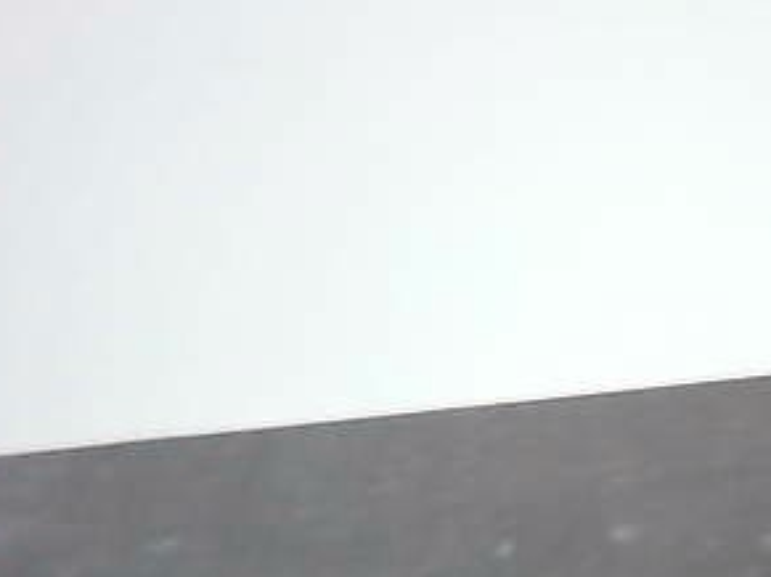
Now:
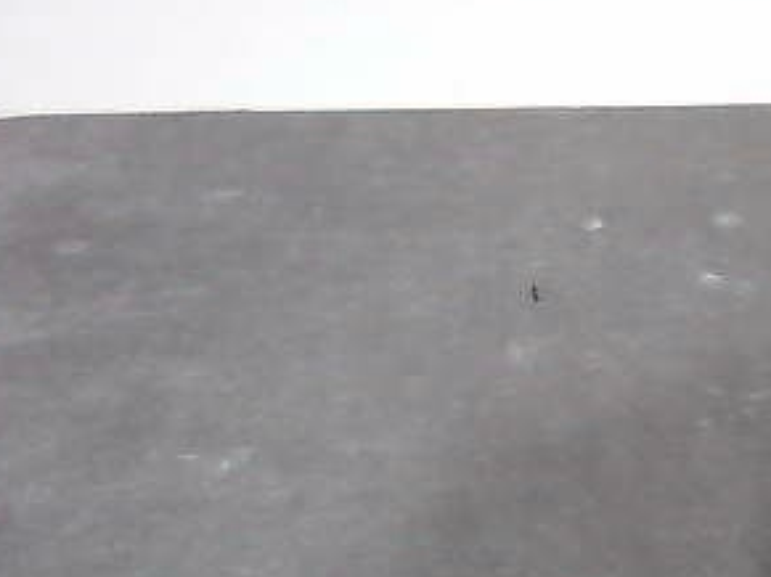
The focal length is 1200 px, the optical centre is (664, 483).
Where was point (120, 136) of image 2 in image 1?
[62, 478]
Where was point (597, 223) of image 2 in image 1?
[508, 547]
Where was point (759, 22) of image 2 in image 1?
[642, 321]
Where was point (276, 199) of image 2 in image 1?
[214, 545]
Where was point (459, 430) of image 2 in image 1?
out of view
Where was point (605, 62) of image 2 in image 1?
[507, 364]
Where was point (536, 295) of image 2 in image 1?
out of view
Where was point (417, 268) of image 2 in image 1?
out of view
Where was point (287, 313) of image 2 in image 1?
out of view
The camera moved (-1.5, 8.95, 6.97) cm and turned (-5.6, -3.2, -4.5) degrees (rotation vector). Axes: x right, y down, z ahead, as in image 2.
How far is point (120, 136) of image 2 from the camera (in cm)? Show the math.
In image 1: (62, 478)
Lens distortion: small
Without the rotation = (62, 478) rotated by (5.6, 3.2, 4.5) degrees = (147, 318)
Parallax in y = 318 - 136 = 182 px
Pixels from centre = 318 - 483 = -165 px
Depth = (focal length * move down - pixels from centre * move ahead) / parallax = (1200 * 8.95 - (-165) * 6.97) / 182 = (10740 - (-1150.05)) / 182 = 11890.05 / 182 = 65.3 cm
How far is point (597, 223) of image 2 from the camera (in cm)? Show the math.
In image 1: (508, 547)
Lens distortion: small
Without the rotation = (508, 547) rotated by (5.6, 3.2, 4.5) degrees = (576, 420)
Parallax in y = 420 - 223 = 197 px
Pixels from centre = 420 - 483 = -63 px
Depth = (focal length * move down - pixels from centre * move ahead) / parallax = (1200 * 8.95 - (-63) * 6.97) / 197 = (10740 - (-439.11)) / 197 = 11179.11 / 197 = 56.7 cm
